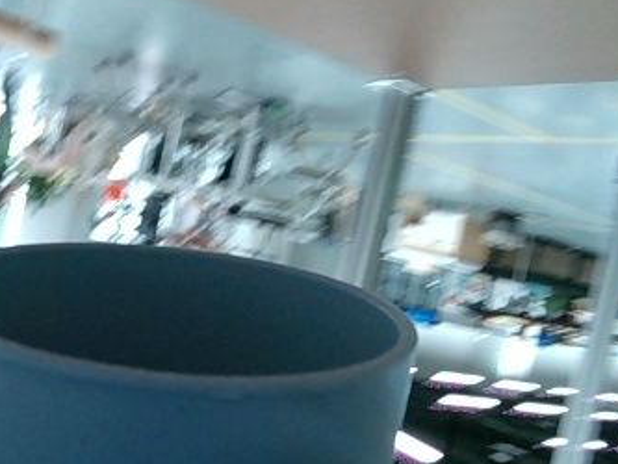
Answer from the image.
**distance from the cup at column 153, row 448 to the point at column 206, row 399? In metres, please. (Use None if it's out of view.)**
0.008

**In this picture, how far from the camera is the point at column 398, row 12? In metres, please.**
0.683

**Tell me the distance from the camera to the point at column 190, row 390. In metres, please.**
0.077

